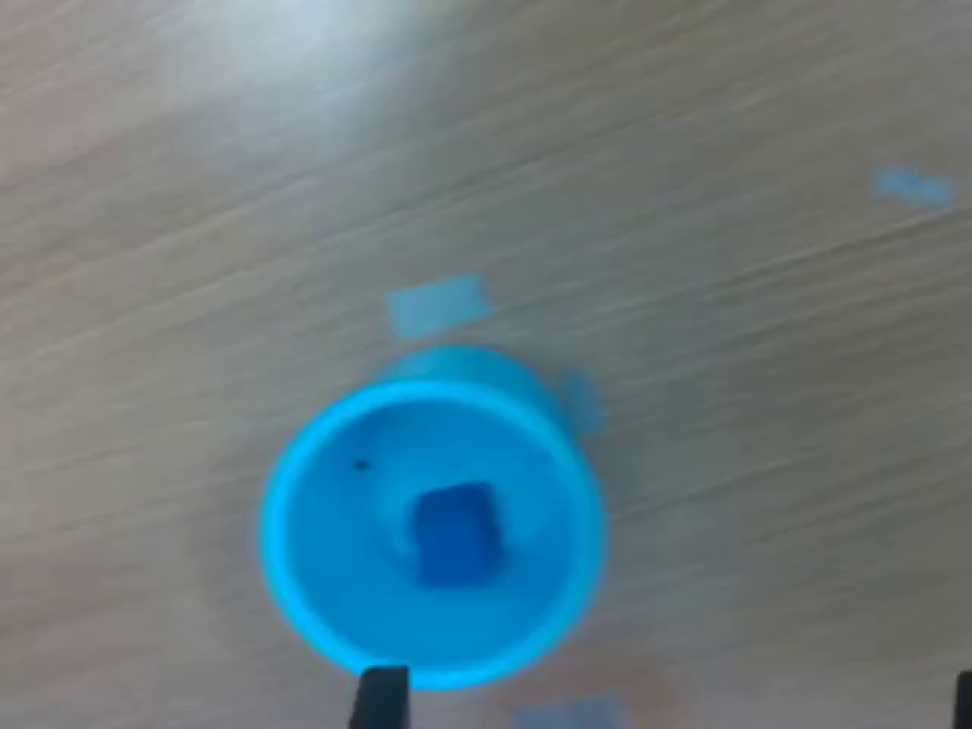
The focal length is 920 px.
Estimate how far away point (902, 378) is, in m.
0.324
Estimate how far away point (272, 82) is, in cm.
30.6
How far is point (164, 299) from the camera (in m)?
0.330
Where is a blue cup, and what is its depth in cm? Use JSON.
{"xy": [342, 456], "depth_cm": 32.1}
